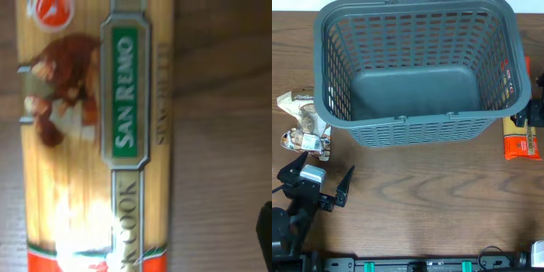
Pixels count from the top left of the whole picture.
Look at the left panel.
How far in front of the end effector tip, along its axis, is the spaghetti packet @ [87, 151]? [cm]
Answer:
4.4cm
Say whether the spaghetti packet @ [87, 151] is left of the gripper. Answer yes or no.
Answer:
Yes
